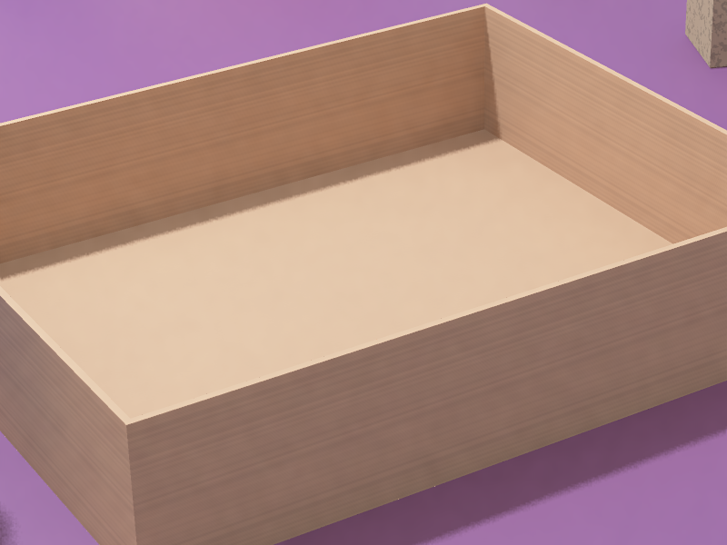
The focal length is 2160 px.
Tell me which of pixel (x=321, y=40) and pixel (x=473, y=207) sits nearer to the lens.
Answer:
pixel (x=473, y=207)
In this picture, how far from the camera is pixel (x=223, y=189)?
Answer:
95.2 centimeters
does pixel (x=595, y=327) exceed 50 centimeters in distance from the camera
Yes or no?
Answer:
yes
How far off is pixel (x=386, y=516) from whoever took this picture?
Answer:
74.1 centimeters
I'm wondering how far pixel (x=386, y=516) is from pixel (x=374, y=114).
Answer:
28.4 centimeters
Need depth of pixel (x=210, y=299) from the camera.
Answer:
87.5 centimeters
